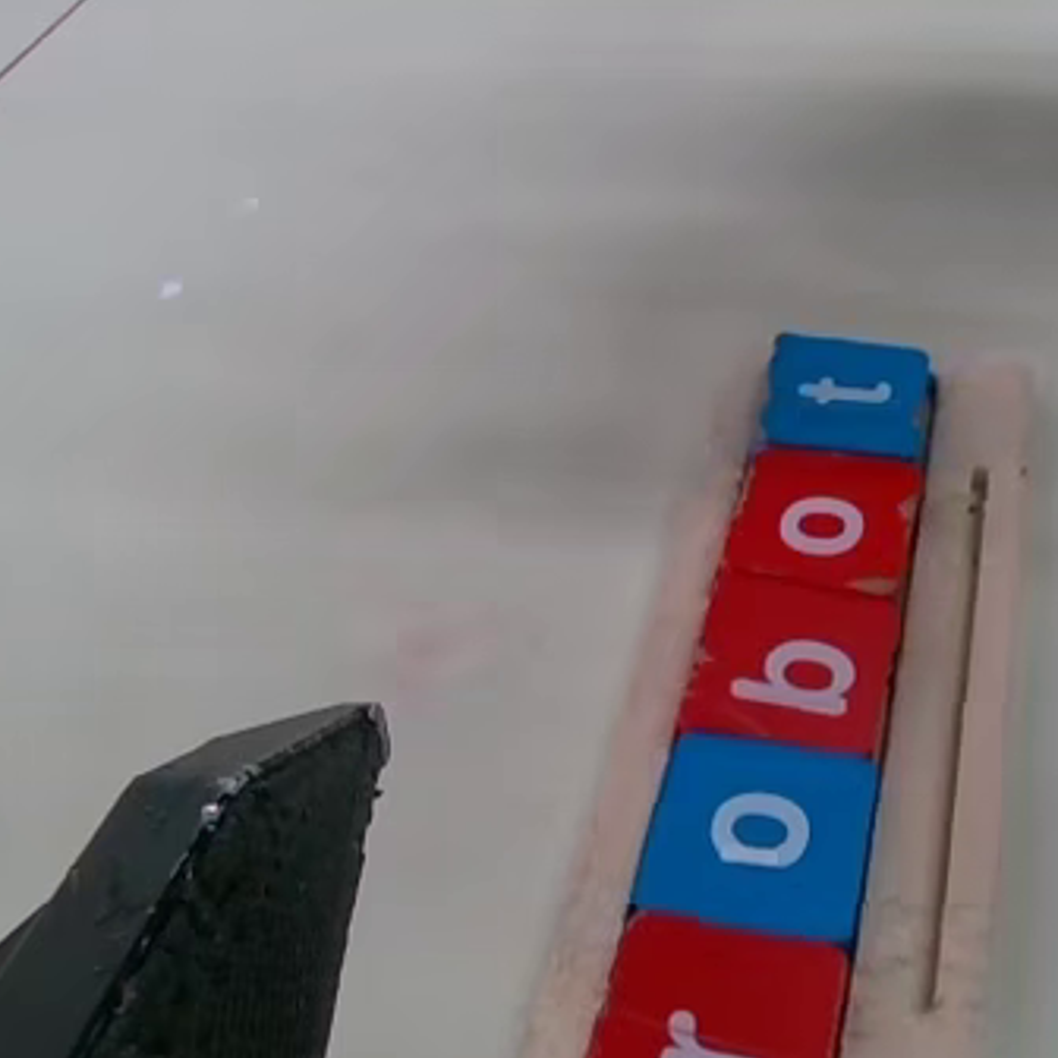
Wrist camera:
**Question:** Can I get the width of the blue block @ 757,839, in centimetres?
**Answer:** 3.1 centimetres wide.

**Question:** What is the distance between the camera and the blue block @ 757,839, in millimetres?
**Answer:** About 176 millimetres from the camera.

